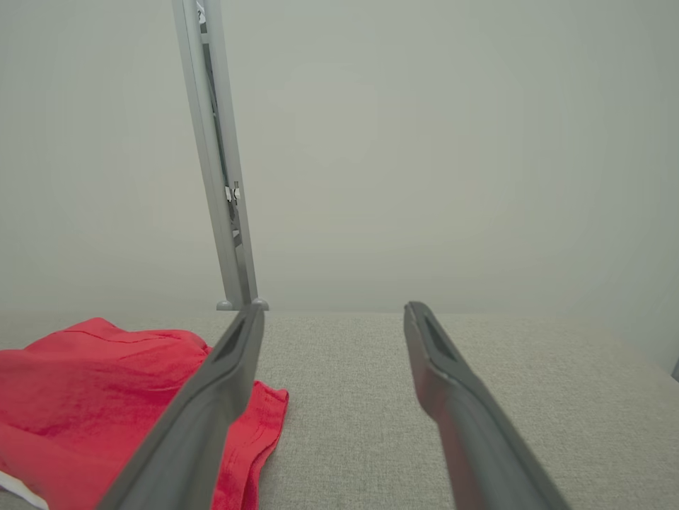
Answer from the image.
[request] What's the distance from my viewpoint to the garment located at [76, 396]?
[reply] 9.6 in
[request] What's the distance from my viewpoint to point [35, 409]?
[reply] 9.4 in
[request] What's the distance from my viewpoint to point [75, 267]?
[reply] 30.6 in
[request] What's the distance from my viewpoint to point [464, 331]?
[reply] 16.7 in
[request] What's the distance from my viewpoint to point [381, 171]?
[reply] 26.5 in
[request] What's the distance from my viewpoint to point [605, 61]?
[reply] 22.9 in
